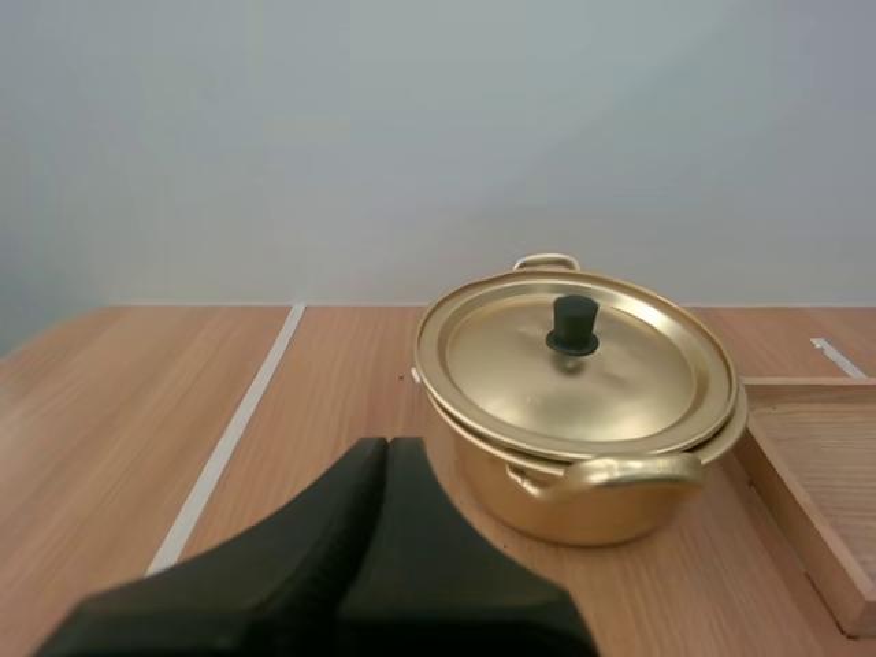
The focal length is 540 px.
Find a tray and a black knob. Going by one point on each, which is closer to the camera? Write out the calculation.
Tray: pixel (808, 445), depth ≈ 31.8 cm
Black knob: pixel (572, 338), depth ≈ 27.8 cm
Comparison: 27.8 < 31.8
Closer to the camera: black knob
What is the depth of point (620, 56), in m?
0.393
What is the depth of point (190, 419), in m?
0.355
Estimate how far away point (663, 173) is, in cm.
43.6
